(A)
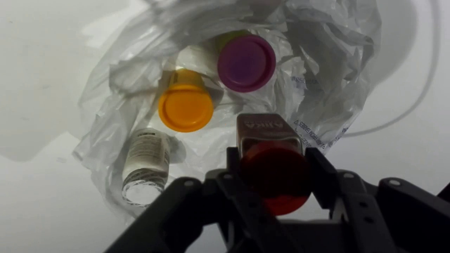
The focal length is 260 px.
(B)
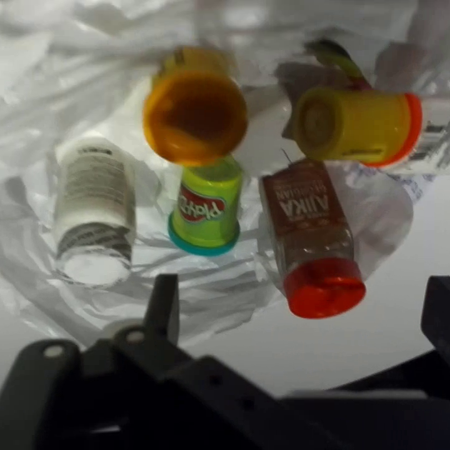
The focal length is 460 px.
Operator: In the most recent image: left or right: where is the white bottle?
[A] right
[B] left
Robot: [B]
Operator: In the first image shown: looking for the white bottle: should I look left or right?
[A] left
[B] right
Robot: [A]
